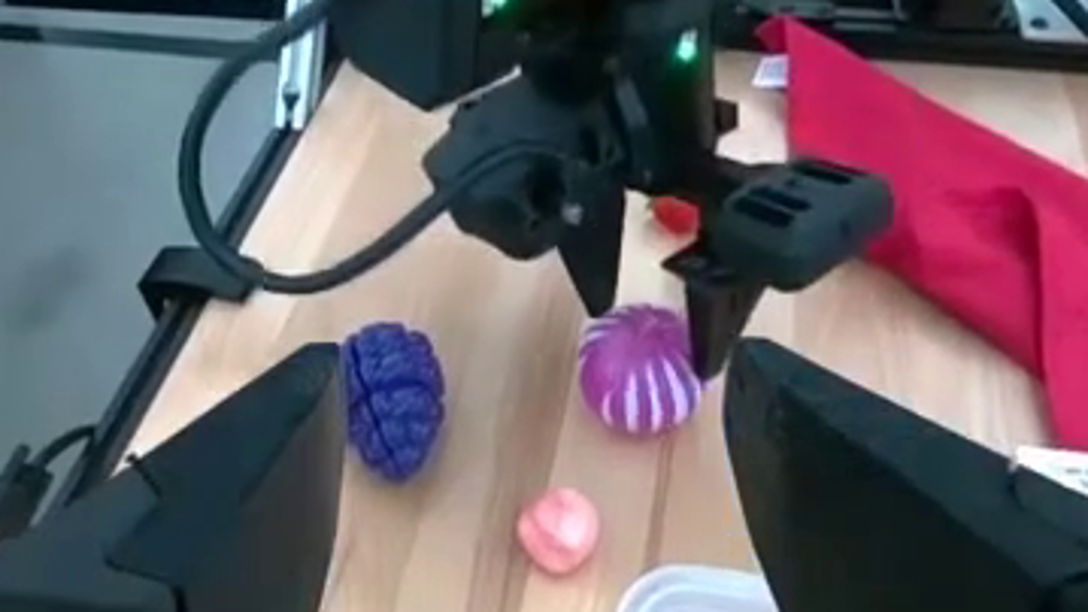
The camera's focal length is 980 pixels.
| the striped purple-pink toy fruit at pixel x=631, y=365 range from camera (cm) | 38.7 |
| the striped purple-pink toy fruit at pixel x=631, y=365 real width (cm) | 4.3 |
